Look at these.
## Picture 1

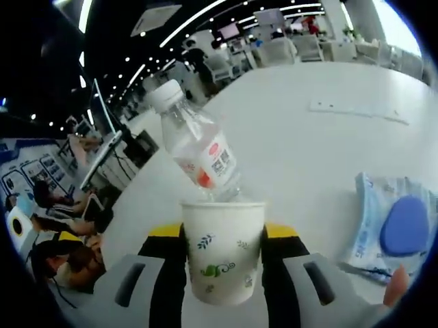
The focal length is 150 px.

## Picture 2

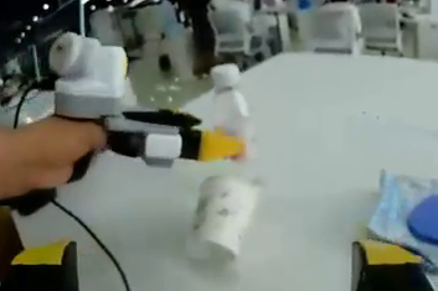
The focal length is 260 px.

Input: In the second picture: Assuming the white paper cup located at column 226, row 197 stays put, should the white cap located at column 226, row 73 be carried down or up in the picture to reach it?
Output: down
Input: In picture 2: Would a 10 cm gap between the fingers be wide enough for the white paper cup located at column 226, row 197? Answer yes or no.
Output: yes
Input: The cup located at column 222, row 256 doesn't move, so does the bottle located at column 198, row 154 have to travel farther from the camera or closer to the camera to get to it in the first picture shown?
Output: closer
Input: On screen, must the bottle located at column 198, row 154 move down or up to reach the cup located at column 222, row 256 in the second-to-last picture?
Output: down
